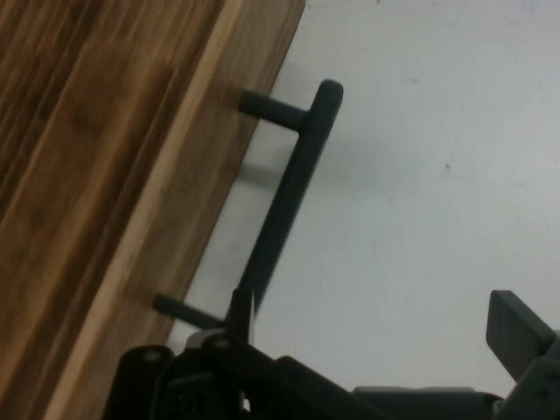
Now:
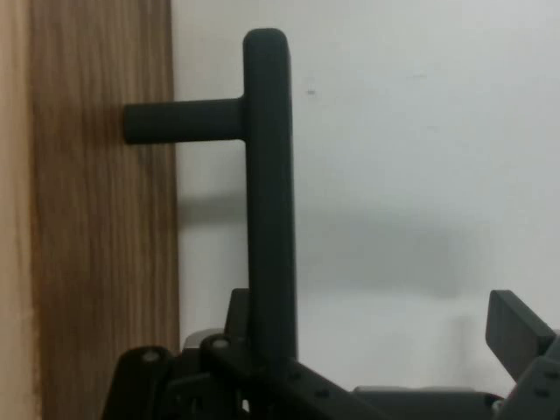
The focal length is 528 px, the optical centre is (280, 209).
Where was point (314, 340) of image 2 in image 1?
[390, 311]
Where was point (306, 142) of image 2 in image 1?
[438, 183]
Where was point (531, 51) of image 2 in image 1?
out of view
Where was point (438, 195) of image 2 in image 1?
[511, 252]
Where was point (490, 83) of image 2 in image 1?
out of view
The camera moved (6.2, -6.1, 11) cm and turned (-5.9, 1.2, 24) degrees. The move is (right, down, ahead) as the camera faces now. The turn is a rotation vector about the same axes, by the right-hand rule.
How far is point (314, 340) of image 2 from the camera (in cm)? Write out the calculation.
Match in image 1: (390, 311)
Lens distortion: small
Without the rotation = (390, 311) rotated by (5.9, -1.2, -24) degrees = (398, 207)
Parallax in y = 207 - 340 = -133 px
Pixels from centre = 207 - 209 = -2 px
Depth = (focal length * move down - pixels from centre * move ahead) / parallax = (528 * (-6.1) - (-2) * 11) / (-133) = (-3220.8 - (-22)) / (-133) = -3198.8 / (-133) = 24.1 cm
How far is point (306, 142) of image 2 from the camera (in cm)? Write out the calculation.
Match in image 1: (438, 183)
Lens distortion: small
Without the rotation = (438, 183) rotated by (5.9, -1.2, -24) degrees = (393, 69)
Parallax in x = 393 - 306 = 87 px
Pixels from centre = 393 - 280 = 113 px
Depth = (focal length * move right - pixels from centre * move ahead) / parallax = (528 * 6.2 - 113 * 11) / 87 = (3273.6 - 1243) / 87 = 2030.6 / 87 = 23.3 cm
